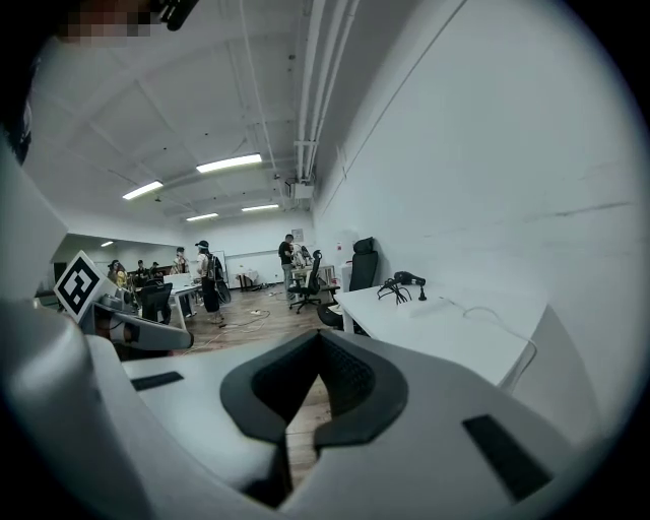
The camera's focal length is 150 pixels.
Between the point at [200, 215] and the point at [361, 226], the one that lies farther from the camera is the point at [200, 215].
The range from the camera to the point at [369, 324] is 0.53 m.
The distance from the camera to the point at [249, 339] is 1.94 m.
